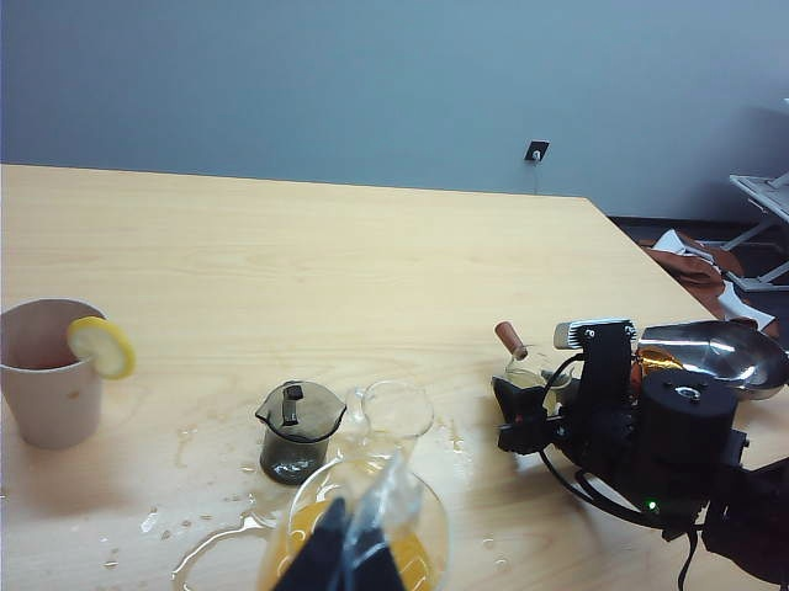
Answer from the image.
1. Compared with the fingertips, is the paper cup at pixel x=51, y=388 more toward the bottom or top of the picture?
Top
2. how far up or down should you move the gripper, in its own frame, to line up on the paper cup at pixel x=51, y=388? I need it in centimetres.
Down: 15.1 centimetres
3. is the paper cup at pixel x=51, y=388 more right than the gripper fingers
No
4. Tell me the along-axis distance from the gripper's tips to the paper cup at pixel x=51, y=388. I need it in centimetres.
22.6 centimetres
